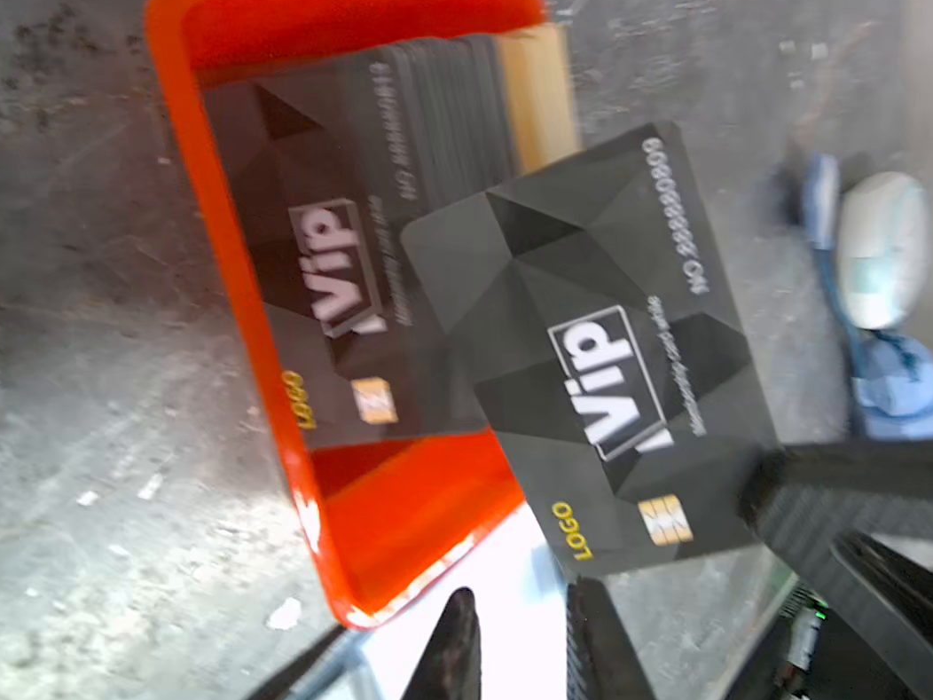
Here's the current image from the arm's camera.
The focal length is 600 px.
Q1. fingertips to the orange tray @ (397,507), forward component along the tool axis only?
A1. Approximately 5.8 centimeters.

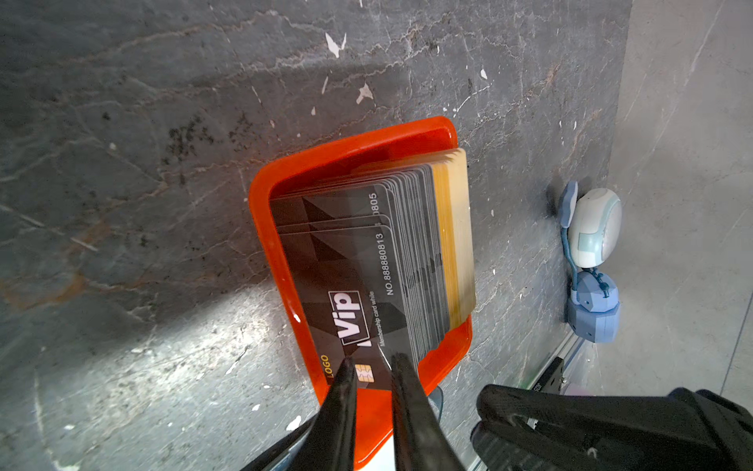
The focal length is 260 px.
Q2. fingertips to the black credit card marked Vip @ (349,316), forward component along the tool axis only?
A2. Approximately 3.0 centimeters.

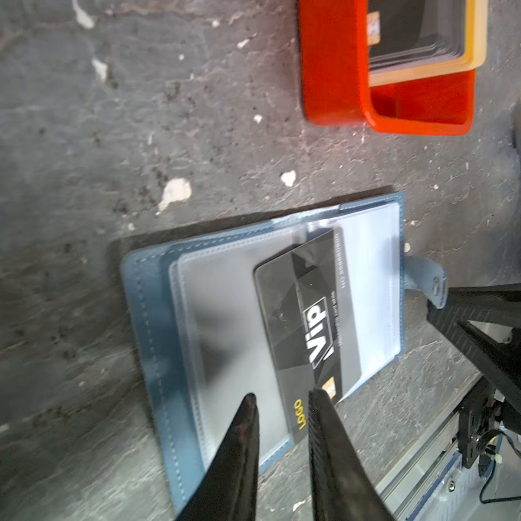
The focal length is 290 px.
Q3. fingertips to the orange tray @ (430,105), forward component along the tool axis only?
A3. Approximately 11.6 centimeters.

